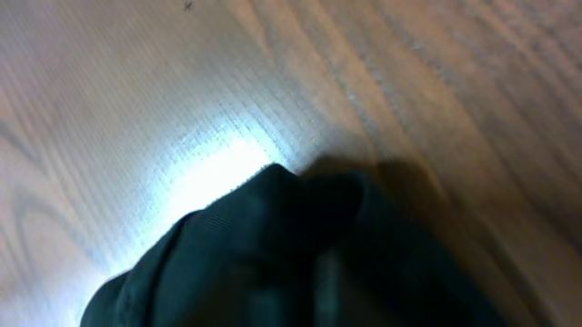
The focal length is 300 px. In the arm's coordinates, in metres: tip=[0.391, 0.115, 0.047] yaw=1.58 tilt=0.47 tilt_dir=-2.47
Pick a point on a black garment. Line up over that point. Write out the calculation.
Black garment: pixel (233, 244)
Going straight down, the gripper lands at: (322, 222)
Error right in the image: about -0.026 m
Error up in the image: about 0.001 m
Image right, in the arm's axes = (cos(yaw), sin(yaw)) = (cos(1.58), sin(1.58)) = (-0.009, 1.000)
Image up, in the arm's axes = (-sin(yaw), cos(yaw)) = (-1.000, -0.009)
Move = error right * image right + error up * image up = -0.026 * (-0.009, 1.000) + 0.001 * (-1.000, -0.009) = (-0.001, -0.026) m
Target = tip + move = (0.391, 0.115) + (-0.001, -0.026) = (0.390, 0.089) m
Distance to move = sqrt((-0.001)^2 + (-0.026)^2) = 0.026 m
Lined up already (within 0.02 m)? 0.026 >= 0.02, so no
